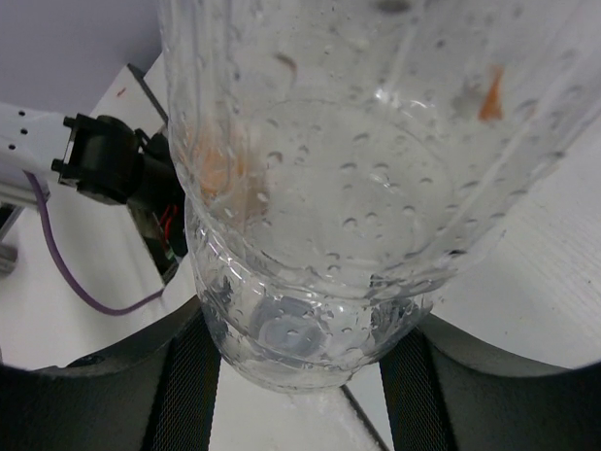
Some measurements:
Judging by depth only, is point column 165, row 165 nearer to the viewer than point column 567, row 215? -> no
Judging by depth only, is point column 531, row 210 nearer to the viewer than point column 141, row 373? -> no
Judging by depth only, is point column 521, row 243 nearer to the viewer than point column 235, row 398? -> yes
